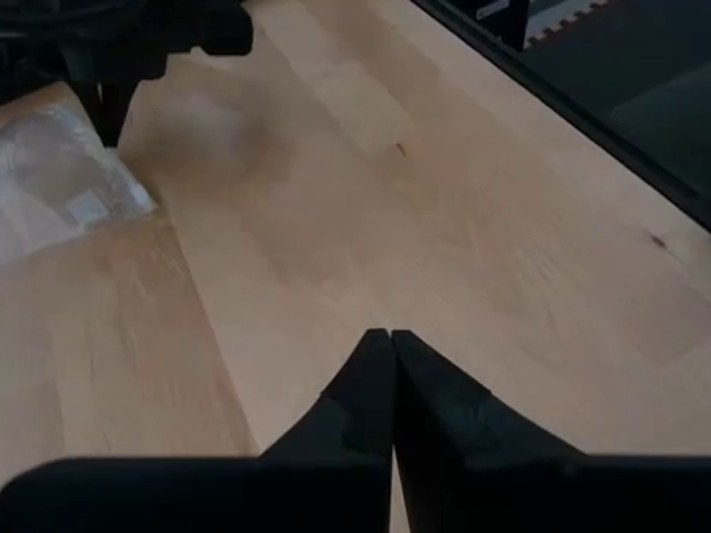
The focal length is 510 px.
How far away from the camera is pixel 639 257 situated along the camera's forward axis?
25.7 centimetres

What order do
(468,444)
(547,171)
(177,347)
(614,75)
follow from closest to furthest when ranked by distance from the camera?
(468,444) → (177,347) → (547,171) → (614,75)

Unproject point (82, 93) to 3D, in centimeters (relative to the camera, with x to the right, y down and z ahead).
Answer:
(-16.5, -10.5, 30.0)

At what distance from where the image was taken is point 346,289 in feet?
0.890

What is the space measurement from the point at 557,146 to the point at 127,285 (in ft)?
0.883

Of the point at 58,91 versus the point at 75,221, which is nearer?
the point at 75,221

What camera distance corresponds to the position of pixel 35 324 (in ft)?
0.948

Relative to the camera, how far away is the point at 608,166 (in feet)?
0.955

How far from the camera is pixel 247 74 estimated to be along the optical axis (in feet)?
1.296

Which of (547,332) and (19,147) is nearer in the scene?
(547,332)

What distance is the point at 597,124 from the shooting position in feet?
1.014

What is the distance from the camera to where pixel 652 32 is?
147.8cm

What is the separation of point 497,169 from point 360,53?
158mm

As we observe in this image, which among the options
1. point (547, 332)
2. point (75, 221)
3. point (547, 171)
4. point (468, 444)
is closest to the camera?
point (468, 444)

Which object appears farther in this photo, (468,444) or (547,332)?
(547,332)

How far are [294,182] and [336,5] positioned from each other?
0.204 meters

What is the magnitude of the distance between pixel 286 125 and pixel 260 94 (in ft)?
0.152

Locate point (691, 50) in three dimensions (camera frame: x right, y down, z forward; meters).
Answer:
(0.933, -0.599, 1.411)

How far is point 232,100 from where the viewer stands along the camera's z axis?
37.8 centimetres

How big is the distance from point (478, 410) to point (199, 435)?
0.665 feet

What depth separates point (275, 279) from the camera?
282 millimetres

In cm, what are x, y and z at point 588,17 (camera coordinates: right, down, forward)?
(71.7, -76.6, 156.2)

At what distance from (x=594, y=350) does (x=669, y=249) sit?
0.235ft
